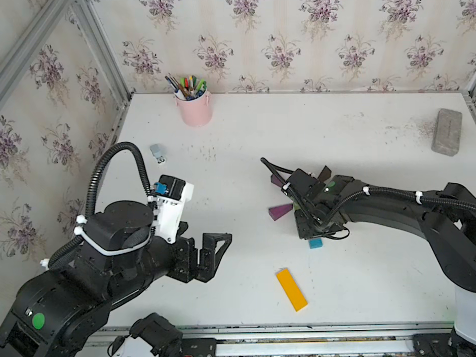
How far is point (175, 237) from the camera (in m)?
0.52
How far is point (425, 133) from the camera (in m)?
1.13
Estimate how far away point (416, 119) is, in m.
1.16
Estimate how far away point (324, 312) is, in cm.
80.2
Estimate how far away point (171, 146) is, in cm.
108.6
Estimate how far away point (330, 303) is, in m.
0.82
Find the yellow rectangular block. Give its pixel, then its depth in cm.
(296, 299), 82.0 cm
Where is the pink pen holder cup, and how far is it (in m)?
(195, 117), 1.129 m
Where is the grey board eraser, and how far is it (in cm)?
(447, 126), 110.4 cm
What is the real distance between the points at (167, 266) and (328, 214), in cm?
28.3
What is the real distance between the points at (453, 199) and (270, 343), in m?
0.51
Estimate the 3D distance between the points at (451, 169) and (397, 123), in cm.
20.8
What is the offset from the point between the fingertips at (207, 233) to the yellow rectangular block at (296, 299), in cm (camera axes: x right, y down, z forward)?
15.3, 19.9, 19.2
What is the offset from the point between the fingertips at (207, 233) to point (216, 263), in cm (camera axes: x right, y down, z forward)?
3.0, 2.6, -6.7
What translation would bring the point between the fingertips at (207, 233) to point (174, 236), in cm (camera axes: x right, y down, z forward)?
-2.3, -2.5, -10.3
